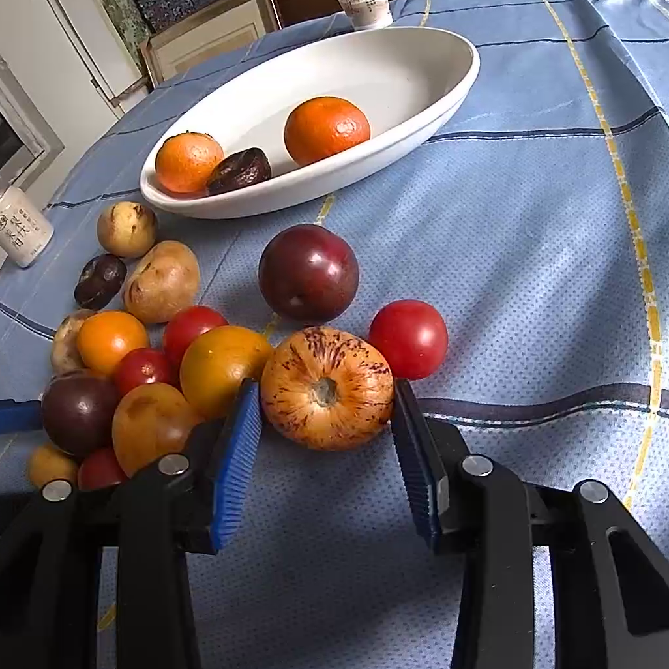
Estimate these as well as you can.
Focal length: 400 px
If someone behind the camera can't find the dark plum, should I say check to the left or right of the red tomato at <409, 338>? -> left
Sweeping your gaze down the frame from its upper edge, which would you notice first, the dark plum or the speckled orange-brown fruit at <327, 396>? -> the dark plum
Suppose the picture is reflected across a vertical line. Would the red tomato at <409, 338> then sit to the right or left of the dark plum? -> left
